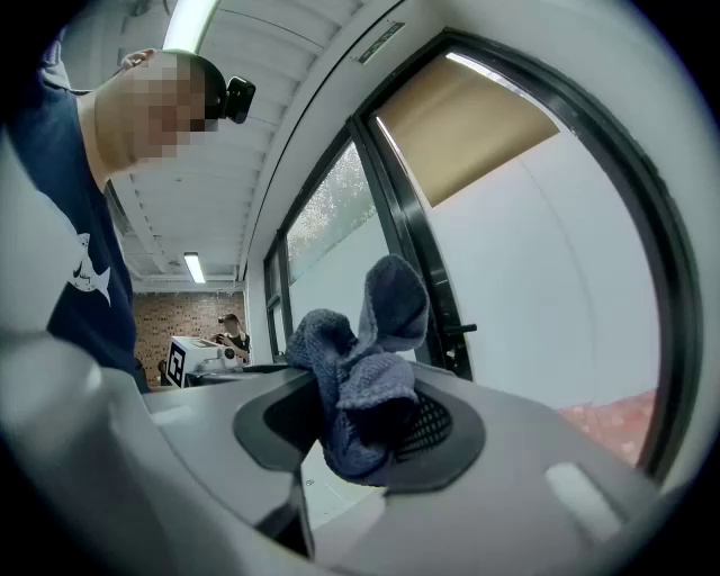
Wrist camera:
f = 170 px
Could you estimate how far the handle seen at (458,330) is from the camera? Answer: Maybe 0.50m.
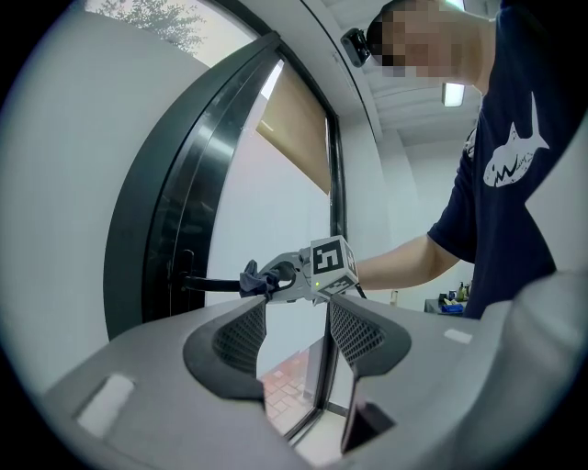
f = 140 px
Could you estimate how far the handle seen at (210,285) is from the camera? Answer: Maybe 0.22m.
